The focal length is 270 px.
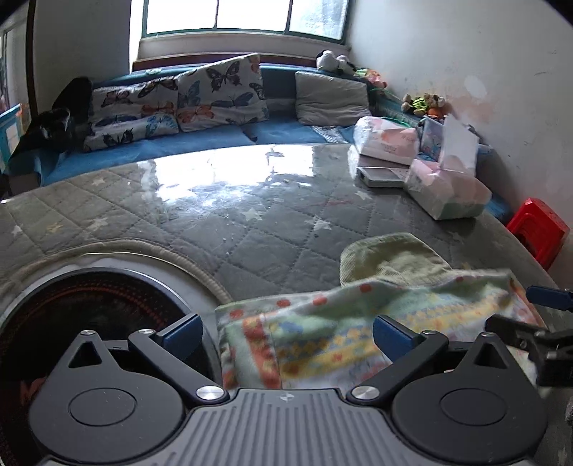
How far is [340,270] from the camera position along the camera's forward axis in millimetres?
222

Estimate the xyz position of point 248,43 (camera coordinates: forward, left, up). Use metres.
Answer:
(1.845, 0.359, 1.879)

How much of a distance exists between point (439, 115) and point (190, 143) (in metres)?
1.611

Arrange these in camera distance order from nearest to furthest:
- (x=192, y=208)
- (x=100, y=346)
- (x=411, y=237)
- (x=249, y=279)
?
(x=100, y=346)
(x=249, y=279)
(x=411, y=237)
(x=192, y=208)

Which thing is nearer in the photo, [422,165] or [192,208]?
[192,208]

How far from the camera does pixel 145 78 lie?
4.044ft

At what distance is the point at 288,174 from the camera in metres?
0.355

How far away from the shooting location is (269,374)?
13.7 cm

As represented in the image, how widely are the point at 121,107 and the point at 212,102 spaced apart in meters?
0.577

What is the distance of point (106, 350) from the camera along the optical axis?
0.071 m

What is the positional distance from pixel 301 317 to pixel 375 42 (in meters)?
2.738

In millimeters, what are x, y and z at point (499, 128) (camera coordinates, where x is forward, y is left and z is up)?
(1132, -1312, 767)

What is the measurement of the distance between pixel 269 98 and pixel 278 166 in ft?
5.105

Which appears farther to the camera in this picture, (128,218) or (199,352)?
(128,218)

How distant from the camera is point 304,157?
0.406 meters

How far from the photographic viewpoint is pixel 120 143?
115.2 cm

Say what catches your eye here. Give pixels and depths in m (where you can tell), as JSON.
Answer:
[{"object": "cloth", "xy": [390, 257], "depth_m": 0.234}, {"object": "window", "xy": [246, 15]}, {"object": "round cutout", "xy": [90, 323], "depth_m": 0.162}, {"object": "blue bench", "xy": [161, 150], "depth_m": 1.111}, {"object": "red stool", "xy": [539, 229]}, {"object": "table", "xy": [222, 229], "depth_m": 0.256}]

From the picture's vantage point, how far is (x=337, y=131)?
5.073 ft
